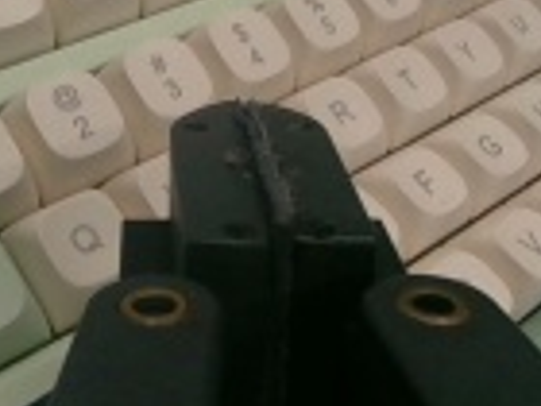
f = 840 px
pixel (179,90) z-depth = 14 centimeters
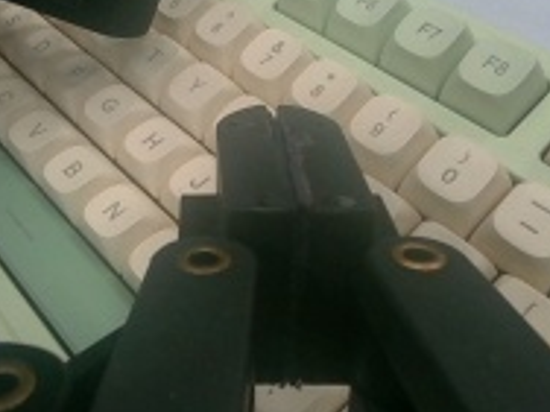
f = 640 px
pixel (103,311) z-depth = 14 centimeters
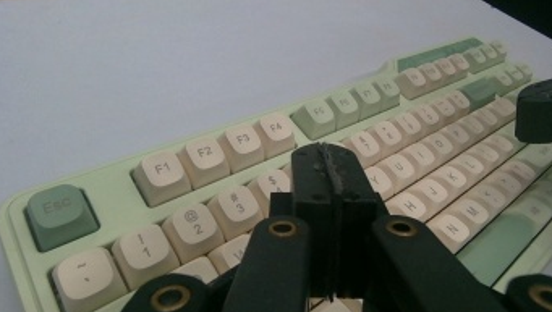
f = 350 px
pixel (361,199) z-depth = 8 centimeters
